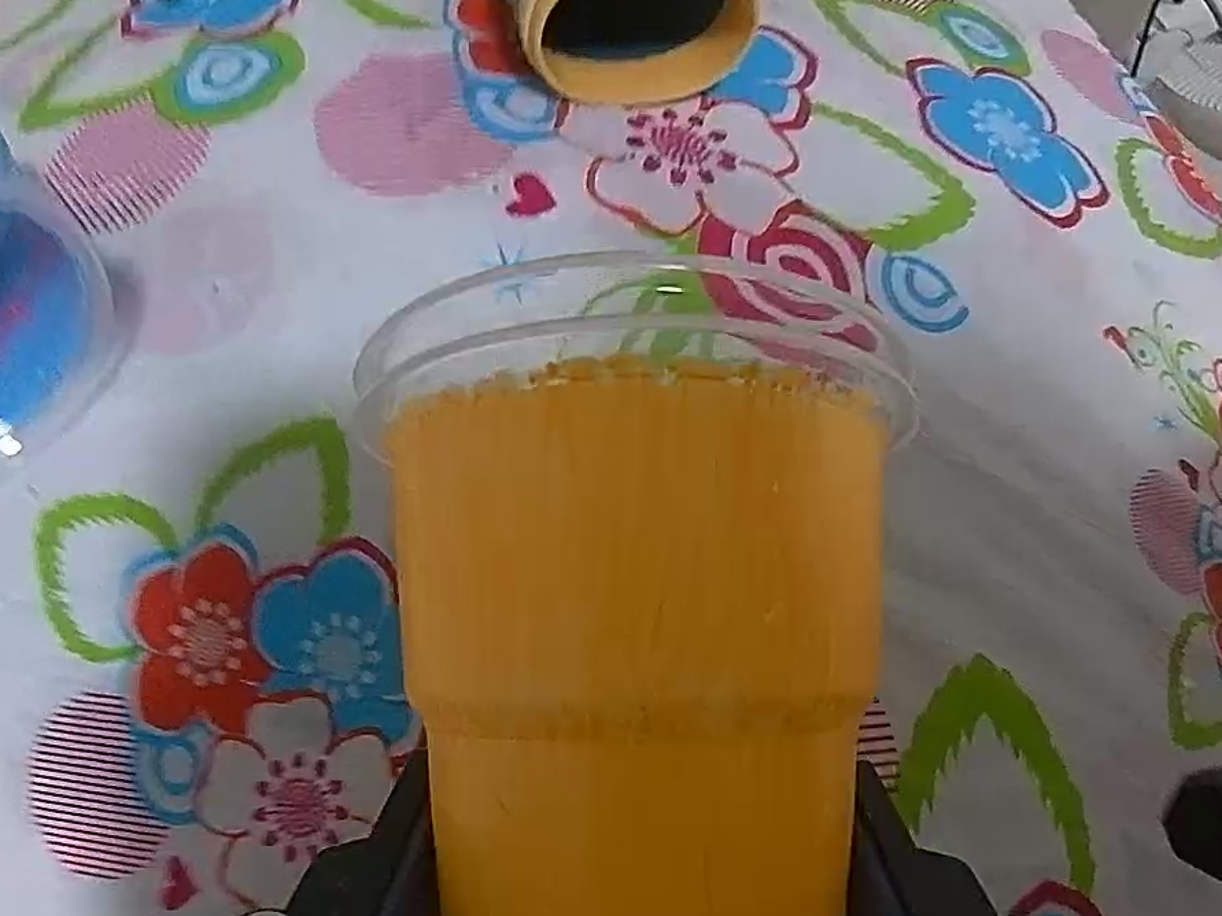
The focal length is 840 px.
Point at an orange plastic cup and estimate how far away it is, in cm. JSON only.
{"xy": [635, 458], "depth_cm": 8.0}
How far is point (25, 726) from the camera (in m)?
0.14
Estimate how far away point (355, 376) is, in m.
0.18
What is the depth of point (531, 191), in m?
0.21
